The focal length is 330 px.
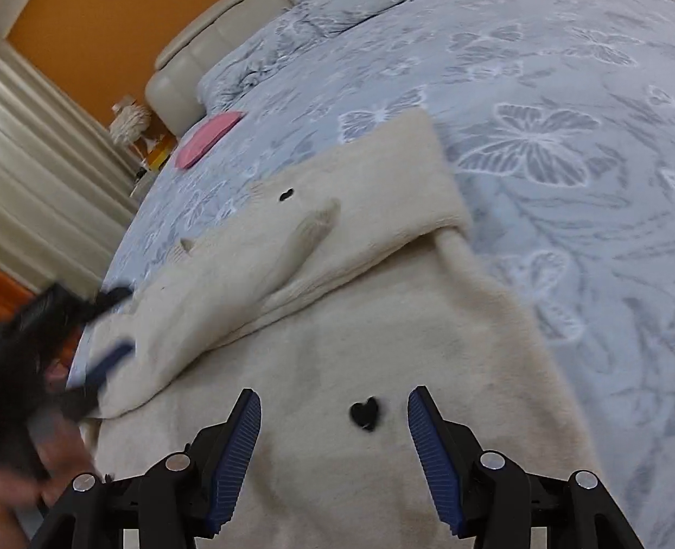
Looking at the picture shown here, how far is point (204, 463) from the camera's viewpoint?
0.07m

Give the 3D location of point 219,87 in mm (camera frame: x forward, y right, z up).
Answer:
(1213, -491, 811)

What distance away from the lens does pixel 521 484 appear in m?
0.06

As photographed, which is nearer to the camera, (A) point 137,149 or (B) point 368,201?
(B) point 368,201

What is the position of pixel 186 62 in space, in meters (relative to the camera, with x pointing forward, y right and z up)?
(1.356, -0.759, 1.117)

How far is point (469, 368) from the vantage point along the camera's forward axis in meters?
0.15

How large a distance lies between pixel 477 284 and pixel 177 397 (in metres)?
0.26

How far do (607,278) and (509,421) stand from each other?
93 millimetres

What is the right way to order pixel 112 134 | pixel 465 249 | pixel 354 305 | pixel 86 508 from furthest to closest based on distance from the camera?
1. pixel 112 134
2. pixel 354 305
3. pixel 465 249
4. pixel 86 508

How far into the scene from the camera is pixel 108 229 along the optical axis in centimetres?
153.4

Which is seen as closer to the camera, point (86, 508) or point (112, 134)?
point (86, 508)

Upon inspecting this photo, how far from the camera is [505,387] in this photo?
133mm

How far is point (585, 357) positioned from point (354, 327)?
13.2 cm

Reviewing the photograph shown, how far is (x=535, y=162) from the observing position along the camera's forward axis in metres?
0.21

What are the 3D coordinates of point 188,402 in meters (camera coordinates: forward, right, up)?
(0.252, -0.128, -0.106)

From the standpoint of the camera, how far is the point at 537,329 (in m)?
0.14

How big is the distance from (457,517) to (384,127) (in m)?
0.33

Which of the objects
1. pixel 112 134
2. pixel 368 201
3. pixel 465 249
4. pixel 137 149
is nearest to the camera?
pixel 465 249

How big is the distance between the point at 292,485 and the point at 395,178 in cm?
22.6

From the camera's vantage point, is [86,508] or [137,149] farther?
[137,149]

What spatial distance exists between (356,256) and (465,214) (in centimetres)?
7.7

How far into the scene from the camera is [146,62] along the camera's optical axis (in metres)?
1.50

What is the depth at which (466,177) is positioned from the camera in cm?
23.6
